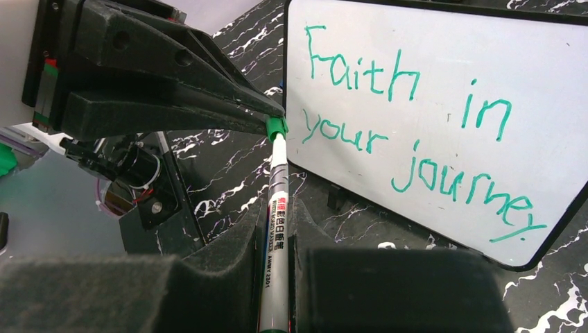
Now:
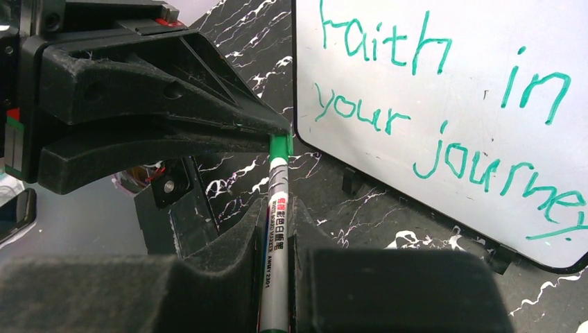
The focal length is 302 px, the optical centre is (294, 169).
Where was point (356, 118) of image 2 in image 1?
[340, 139]
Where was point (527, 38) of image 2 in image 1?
[477, 72]
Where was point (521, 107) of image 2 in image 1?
[476, 127]
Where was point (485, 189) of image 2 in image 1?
[453, 198]
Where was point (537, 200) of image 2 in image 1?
[495, 206]
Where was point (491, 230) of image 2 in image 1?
[461, 236]
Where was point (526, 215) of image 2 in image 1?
[488, 220]
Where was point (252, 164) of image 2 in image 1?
[240, 184]
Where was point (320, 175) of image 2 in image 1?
[305, 193]
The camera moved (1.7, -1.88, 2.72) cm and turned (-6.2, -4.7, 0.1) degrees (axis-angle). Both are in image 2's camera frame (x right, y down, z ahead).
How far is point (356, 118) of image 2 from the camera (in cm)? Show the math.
In image 1: (340, 139)
Lens distortion: small
Without the rotation = (340, 139) rotated by (6.2, 4.7, -0.1) degrees = (367, 105)
Parallax in y = 105 - 118 = -13 px
Pixels from centre = 105 - 169 = -64 px
Depth = (focal length * move down - pixels from centre * move ahead) / parallax = (302 * (-1.88) - (-64) * 2.72) / (-13) = (-567.76 - (-174.08)) / (-13) = -393.68 / (-13) = 30.3 cm
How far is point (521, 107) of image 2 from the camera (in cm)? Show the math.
In image 1: (476, 127)
Lens distortion: small
Without the rotation = (476, 127) rotated by (6.2, 4.7, -0.1) degrees = (516, 89)
Parallax in y = 89 - 107 = -18 px
Pixels from centre = 89 - 169 = -80 px
Depth = (focal length * move down - pixels from centre * move ahead) / parallax = (302 * (-1.88) - (-80) * 2.72) / (-18) = (-567.76 - (-217.6)) / (-18) = -350.16 / (-18) = 19.5 cm
